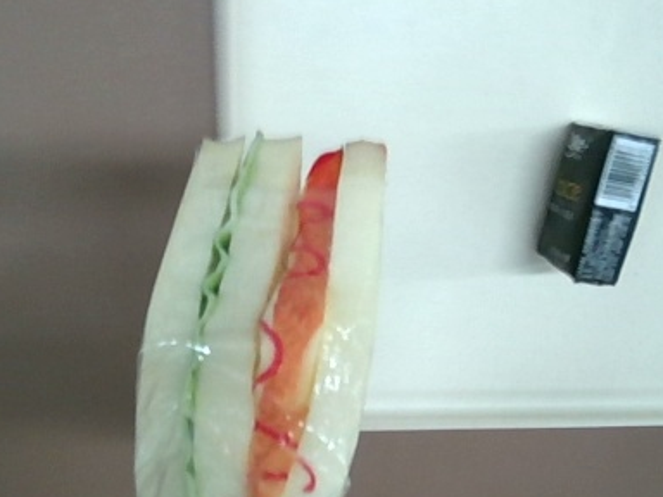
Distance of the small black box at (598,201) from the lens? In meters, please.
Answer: Approximately 0.313m
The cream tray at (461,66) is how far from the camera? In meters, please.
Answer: Approximately 0.347m
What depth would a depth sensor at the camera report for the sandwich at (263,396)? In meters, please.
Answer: Approximately 0.124m
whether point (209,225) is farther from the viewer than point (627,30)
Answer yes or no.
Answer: No
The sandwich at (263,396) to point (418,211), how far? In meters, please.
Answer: Approximately 0.253m
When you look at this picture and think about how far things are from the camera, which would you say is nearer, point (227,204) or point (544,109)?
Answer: Point (227,204)
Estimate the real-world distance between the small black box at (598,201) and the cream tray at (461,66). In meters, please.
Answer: Approximately 0.098m
